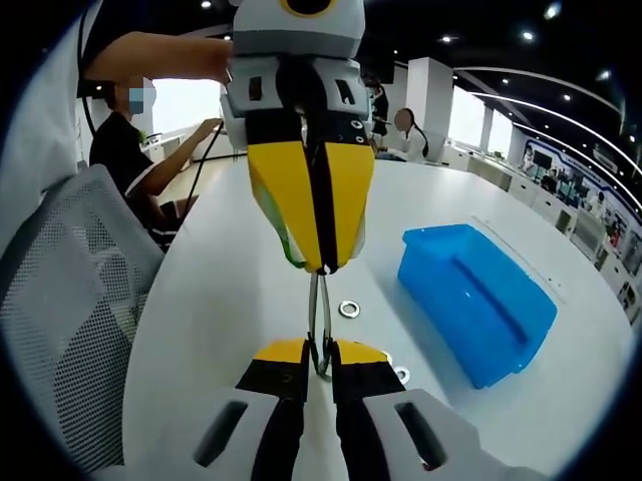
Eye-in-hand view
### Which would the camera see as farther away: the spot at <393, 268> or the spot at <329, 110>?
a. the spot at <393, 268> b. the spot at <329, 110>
a. the spot at <393, 268>

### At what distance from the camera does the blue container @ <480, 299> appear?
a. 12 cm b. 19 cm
b. 19 cm

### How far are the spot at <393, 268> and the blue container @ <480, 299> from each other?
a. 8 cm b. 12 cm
b. 12 cm

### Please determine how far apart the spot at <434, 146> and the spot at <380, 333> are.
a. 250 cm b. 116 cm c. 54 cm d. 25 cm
a. 250 cm

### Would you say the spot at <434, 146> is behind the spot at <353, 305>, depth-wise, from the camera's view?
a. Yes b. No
a. Yes

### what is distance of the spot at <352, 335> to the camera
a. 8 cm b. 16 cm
b. 16 cm

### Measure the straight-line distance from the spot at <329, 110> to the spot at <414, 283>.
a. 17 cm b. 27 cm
a. 17 cm

